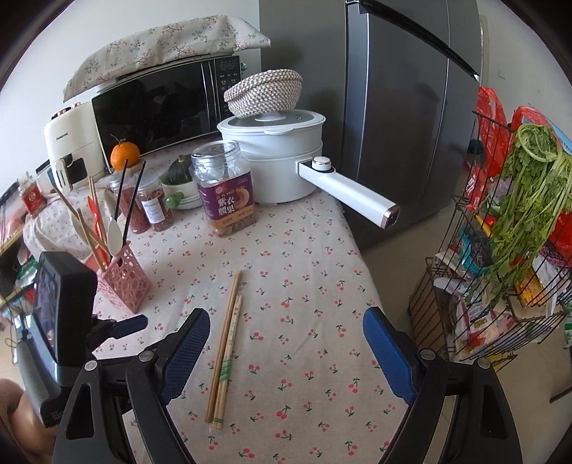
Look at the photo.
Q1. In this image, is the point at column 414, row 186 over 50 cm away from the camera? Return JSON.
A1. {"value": true}

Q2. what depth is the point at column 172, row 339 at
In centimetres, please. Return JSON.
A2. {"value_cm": 8.0}

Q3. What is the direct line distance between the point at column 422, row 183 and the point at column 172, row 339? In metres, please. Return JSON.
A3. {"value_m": 0.888}

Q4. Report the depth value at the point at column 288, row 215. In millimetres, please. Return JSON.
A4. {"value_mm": 455}

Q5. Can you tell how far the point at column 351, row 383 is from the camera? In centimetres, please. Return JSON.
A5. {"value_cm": 21.6}

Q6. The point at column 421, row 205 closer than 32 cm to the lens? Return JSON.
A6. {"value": false}

